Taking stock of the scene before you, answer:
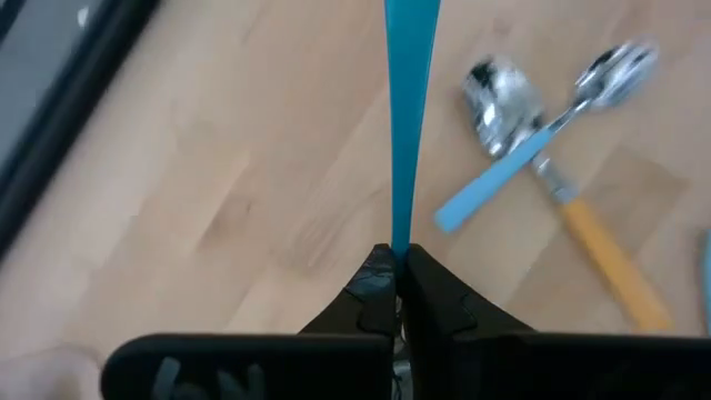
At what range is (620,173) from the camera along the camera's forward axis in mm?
210

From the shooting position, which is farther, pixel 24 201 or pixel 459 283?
pixel 24 201

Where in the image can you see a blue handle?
(406, 122)

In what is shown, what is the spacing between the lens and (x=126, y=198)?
0.242m

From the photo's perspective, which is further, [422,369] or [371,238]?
[371,238]

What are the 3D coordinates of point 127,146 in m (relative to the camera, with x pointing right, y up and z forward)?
(-0.156, 0.039, 0.241)

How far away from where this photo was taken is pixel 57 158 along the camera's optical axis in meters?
0.242

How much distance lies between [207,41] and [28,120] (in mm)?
124

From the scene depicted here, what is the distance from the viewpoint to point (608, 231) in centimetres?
21.2

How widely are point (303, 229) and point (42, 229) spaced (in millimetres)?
187

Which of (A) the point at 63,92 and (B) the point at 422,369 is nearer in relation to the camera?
(B) the point at 422,369

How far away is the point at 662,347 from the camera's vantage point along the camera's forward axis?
3.4 centimetres

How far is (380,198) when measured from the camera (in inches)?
8.85

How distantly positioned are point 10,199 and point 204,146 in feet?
0.433

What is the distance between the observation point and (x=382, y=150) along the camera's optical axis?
0.735 feet

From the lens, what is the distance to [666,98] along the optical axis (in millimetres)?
207

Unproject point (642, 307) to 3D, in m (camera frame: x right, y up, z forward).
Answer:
(0.167, -0.061, 0.209)

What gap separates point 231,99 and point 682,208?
0.282 meters
